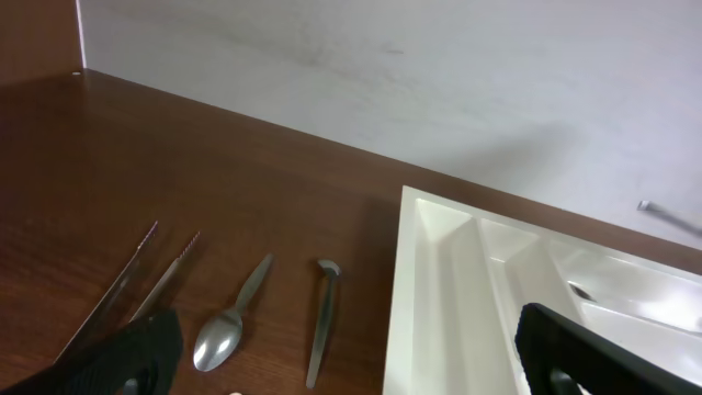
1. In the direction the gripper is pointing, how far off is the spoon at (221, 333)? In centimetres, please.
11.5 centimetres forward.
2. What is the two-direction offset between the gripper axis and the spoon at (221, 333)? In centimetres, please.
9.4 centimetres to the left and 12.7 centimetres down.
